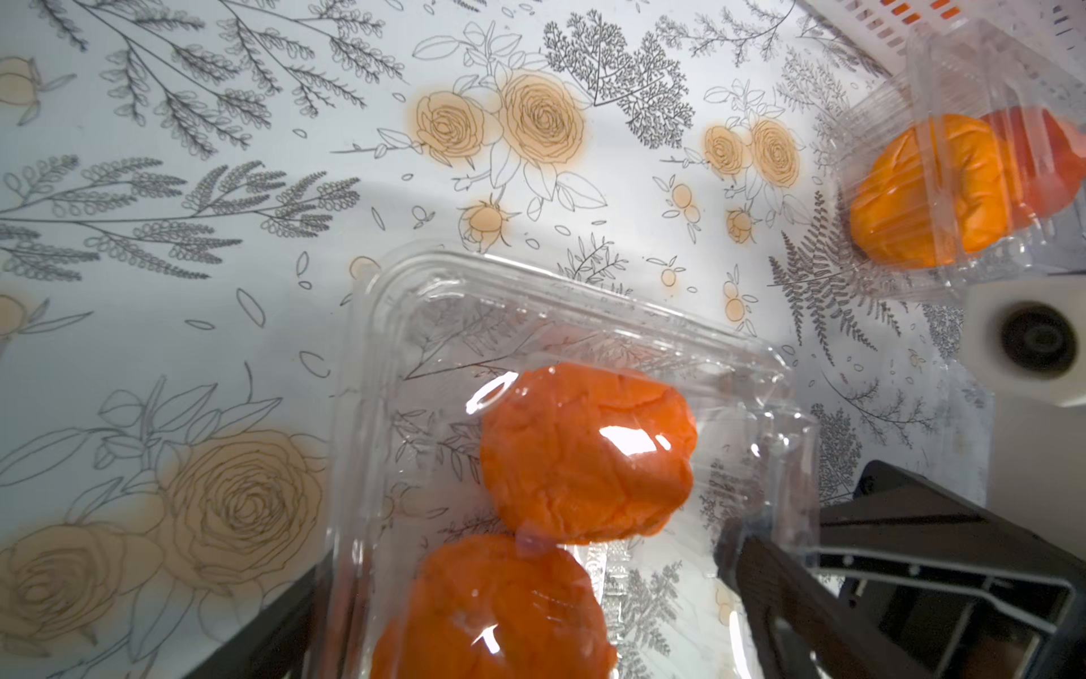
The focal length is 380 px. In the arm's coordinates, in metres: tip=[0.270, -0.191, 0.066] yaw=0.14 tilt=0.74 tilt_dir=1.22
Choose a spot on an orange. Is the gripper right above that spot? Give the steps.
Orange: at (503, 616)
Spot straight below the gripper: (495, 505)
Offset right in the picture ≈ -0.008 m (measured parallel to the ground, though from here the point appears right of the landing spot)
Offset up in the picture ≈ -0.017 m
Picture right, in the arm's axes = (cos(yaw), sin(yaw)) = (cos(0.14), sin(0.14)) = (0.990, 0.140)
Picture up, in the arm's axes = (-sin(yaw), cos(yaw)) = (-0.140, 0.990)
Move = offset right × picture right + offset up × picture up = -0.008 × (0.990, 0.140) + (-0.017) × (-0.140, 0.990) = (-0.006, -0.018) m
Target = tip + move = (0.270, -0.191) + (-0.006, -0.018) = (0.264, -0.209) m
Distance to move = √((-0.006)² + (-0.018)²) = 0.019 m
Lined up (within 0.02 m)? 0.019 < 0.02, so yes
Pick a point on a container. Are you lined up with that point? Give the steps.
Container: at (458, 321)
Spot straight below the gripper: (495, 505)
Offset right in the picture ≈ -0.015 m
Offset up in the picture ≈ 0.064 m
Picture right, in the arm's axes = (cos(yaw), sin(yaw)) = (cos(0.14), sin(0.14)) = (0.990, 0.140)
Picture up, in the arm's axes = (-sin(yaw), cos(yaw)) = (-0.140, 0.990)
Move = offset right × picture right + offset up × picture up = -0.015 × (0.990, 0.140) + 0.064 × (-0.140, 0.990) = (-0.024, 0.061) m
Target = tip + move = (0.270, -0.191) + (-0.024, 0.061) = (0.246, -0.130) m
Distance to move = √((-0.024)² + 0.061²) = 0.066 m
Lined up (within 0.02 m)? 0.066 ≥ 0.02, so no
